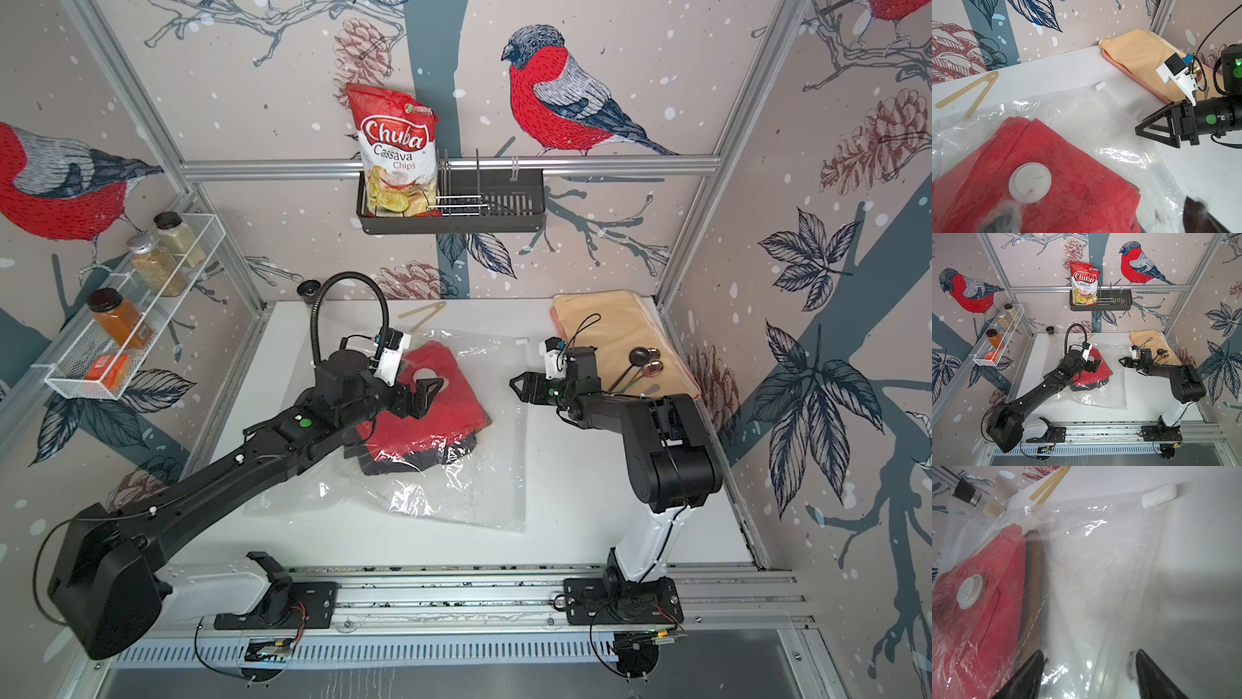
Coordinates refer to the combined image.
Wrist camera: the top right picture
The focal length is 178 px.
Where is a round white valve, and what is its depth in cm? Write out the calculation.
Position in the image: (1030, 182)
Edge pixels: (1017, 168), (1042, 197)
Span in the image = sqrt((1042 - 1017)**2 + (197 - 168)**2) = 38 px
Real span ~ 5.1 cm
Distance = focal length * real span / span in the image = 178 * 5.1 / 38 = 23.9 cm
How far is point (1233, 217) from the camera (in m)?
0.34
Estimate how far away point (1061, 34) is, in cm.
55.7
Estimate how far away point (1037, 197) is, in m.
0.23
